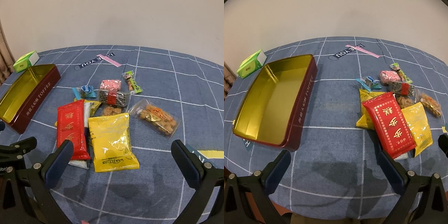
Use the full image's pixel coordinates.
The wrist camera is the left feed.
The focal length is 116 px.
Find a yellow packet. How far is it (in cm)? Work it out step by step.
Location: (112, 141)
Opposite edges: (92, 146), (130, 140)
Span in the image = √((130 - 92)² + (146 - 140)²) = 38 px
Real span ≈ 6.2 cm
Depth = focal length · real span / span in the image = 116 · 6.2 / 38 = 18.9 cm
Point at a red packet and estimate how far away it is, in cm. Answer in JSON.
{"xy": [71, 126], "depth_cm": 18.1}
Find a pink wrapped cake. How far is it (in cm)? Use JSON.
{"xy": [110, 85], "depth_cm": 26.4}
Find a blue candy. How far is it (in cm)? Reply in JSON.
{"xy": [85, 90], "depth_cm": 25.8}
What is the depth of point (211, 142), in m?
0.184
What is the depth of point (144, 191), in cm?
14.6
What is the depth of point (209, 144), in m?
0.182
